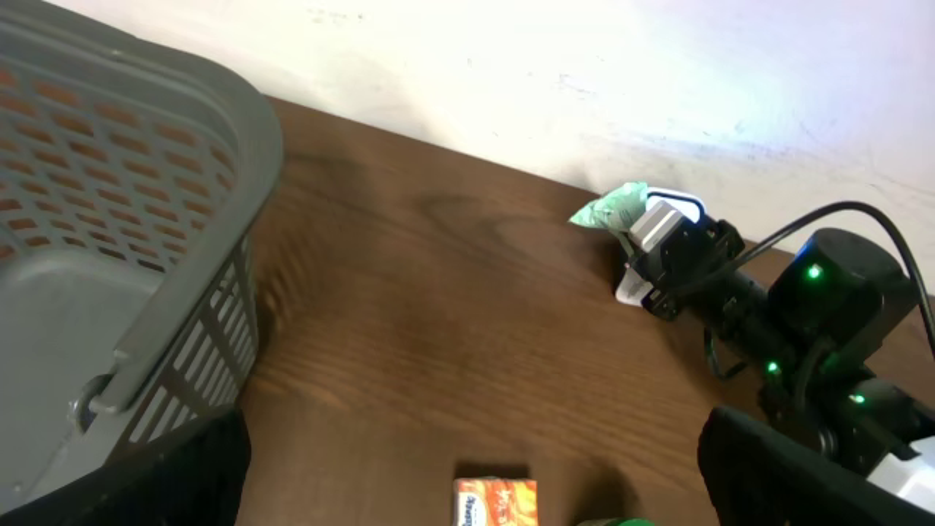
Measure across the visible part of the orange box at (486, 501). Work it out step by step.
True size ~ 7.0 cm
Edge pixels: (456, 501), (535, 501)
Size in the image = 535 - 456 = 79 px
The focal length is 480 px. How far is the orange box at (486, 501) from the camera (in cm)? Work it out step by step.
Distance = focal length * true size / size in the image = 480 * 7.0 / 79 = 42.5 cm
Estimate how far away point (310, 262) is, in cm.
50.9
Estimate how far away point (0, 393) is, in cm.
38.4
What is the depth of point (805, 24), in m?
0.420
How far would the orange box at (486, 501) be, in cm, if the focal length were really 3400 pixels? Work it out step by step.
Distance = focal length * true size / size in the image = 3400 * 7.0 / 79 = 301.3 cm
